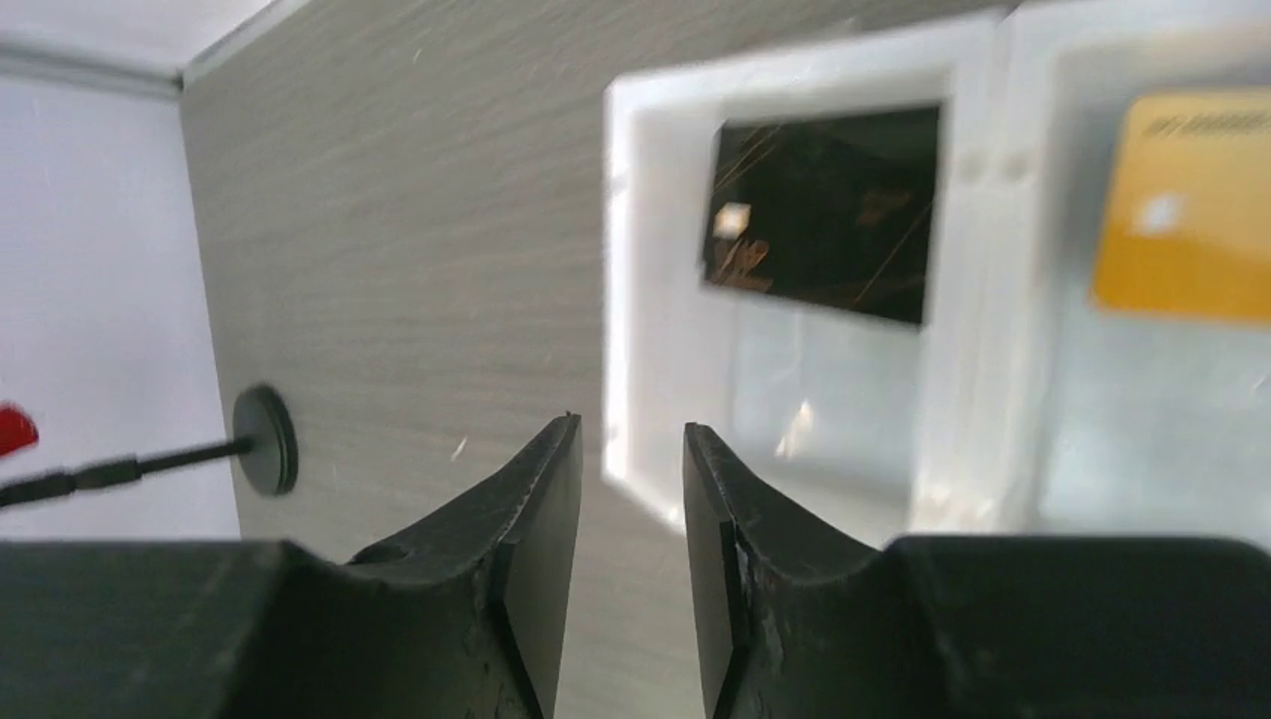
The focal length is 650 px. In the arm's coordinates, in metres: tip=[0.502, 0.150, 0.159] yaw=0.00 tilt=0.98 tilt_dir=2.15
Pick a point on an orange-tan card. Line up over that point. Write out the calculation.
Orange-tan card: at (1184, 202)
Going straight down, the gripper lands at: (854, 373)
Error right in the picture ≈ 0.098 m
Error up in the picture ≈ 0.055 m
Picture right, in the arm's axes = (cos(yaw), sin(yaw)) = (cos(0.00), sin(0.00)) = (1.000, 0.000)
Picture up, in the arm's axes = (-sin(yaw), cos(yaw)) = (0.000, 1.000)
Move = error right × picture right + error up × picture up = 0.098 × (1.000, 0.000) + 0.055 × (0.000, 1.000) = (0.098, 0.055) m
Target = tip + move = (0.502, 0.150) + (0.098, 0.055) = (0.600, 0.205) m
Distance to move = √(0.098² + 0.055²) = 0.112 m
Lined up already (within 0.02 m)? 0.112 ≥ 0.02, so no
